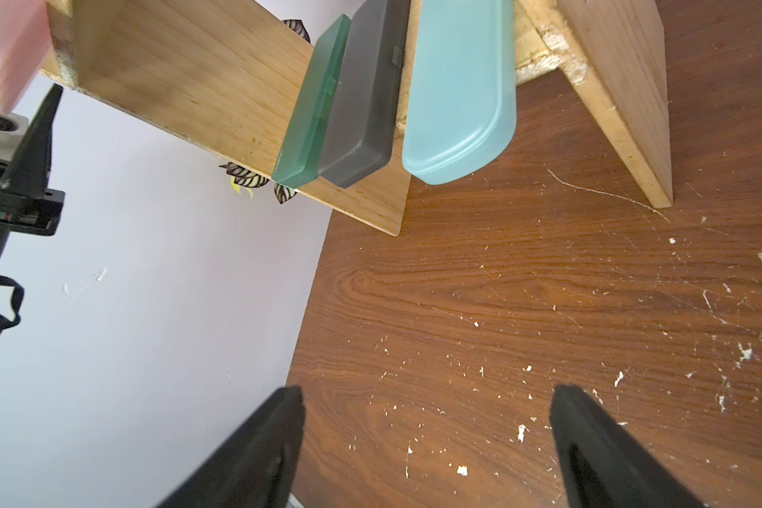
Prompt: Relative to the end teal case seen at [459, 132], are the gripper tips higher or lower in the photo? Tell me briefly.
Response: In the photo, the gripper tips appear lower than the end teal case seen at [459, 132].

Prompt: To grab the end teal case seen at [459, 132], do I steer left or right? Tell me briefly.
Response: Looks like right.

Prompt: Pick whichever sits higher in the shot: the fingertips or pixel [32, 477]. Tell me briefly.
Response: The fingertips are higher in the shot.

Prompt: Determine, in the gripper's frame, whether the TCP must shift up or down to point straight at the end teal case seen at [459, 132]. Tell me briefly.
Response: Go up.

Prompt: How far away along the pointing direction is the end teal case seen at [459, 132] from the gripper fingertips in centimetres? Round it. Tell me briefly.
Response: 12 cm or so.

